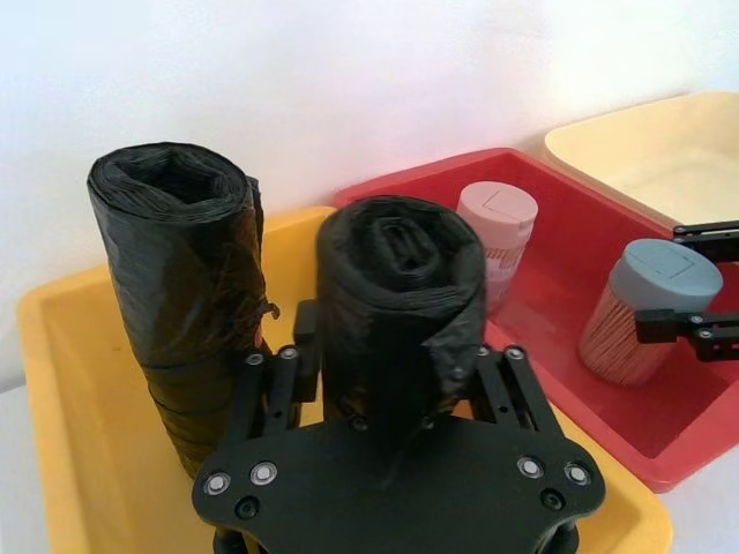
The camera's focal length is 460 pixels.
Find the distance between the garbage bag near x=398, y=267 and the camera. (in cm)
12.3 cm.

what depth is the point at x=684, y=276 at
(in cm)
24.8 cm.

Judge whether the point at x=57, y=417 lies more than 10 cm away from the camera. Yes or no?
Yes.

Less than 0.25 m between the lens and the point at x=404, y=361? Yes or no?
Yes.

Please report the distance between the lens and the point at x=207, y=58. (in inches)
8.7 in.

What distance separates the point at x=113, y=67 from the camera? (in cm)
19.8 cm.

